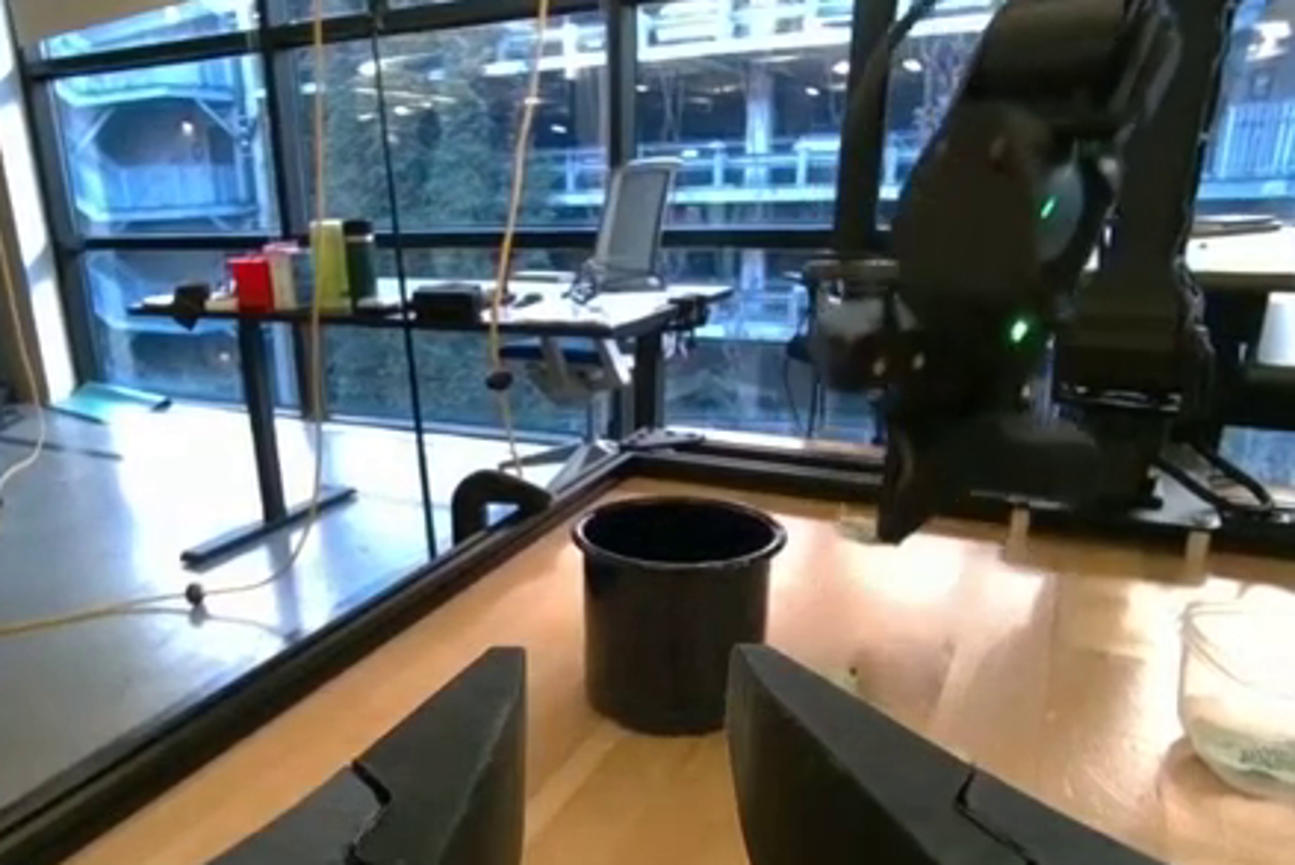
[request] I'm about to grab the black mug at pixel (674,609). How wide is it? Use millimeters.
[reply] ~84 mm
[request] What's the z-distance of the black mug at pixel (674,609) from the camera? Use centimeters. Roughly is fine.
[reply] ~43 cm
